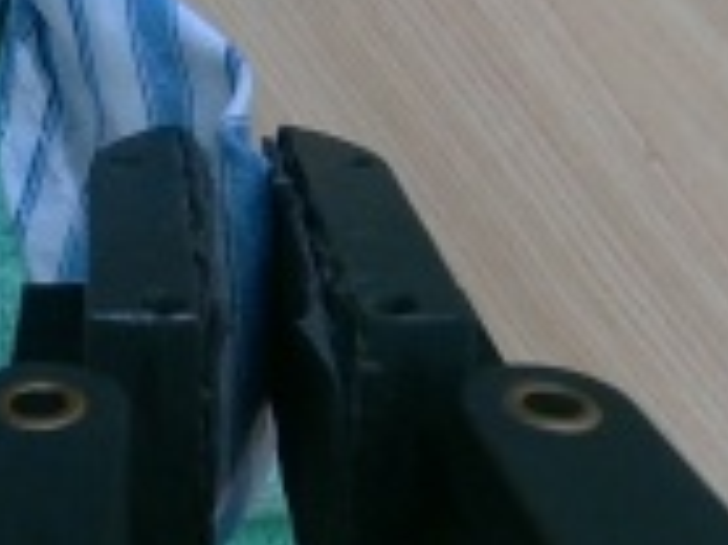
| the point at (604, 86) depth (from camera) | 9.8 inches |
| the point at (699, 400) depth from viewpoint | 9.0 inches |
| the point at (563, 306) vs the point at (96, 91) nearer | The point at (96, 91) |
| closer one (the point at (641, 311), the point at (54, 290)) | The point at (54, 290) |
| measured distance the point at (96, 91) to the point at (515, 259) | 5.6 inches |
